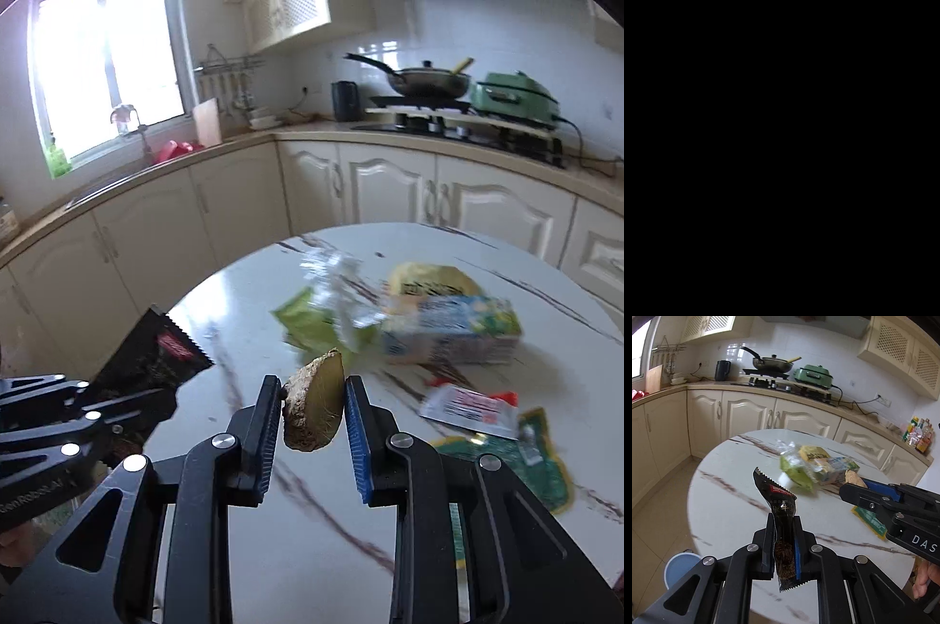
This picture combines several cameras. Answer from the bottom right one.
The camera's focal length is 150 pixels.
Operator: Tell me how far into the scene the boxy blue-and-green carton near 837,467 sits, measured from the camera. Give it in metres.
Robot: about 0.337 m
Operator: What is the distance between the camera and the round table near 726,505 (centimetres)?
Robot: about 23.3 cm
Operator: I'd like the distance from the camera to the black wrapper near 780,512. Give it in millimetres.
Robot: about 111 mm
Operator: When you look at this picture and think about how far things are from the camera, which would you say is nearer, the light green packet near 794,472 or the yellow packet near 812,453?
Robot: the light green packet
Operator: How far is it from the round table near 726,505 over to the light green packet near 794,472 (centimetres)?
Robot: about 14.0 cm
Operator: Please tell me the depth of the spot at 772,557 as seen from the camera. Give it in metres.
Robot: about 0.071 m
